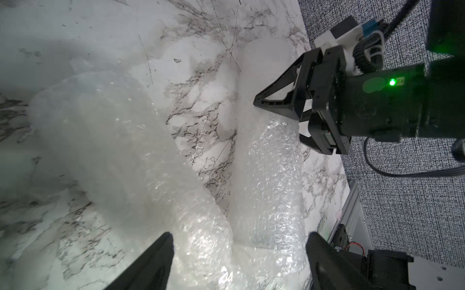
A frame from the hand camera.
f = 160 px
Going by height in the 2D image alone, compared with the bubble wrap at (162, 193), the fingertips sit lower.
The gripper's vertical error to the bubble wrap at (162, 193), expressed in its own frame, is 0.9 centimetres up.
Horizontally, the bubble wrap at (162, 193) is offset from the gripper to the left.
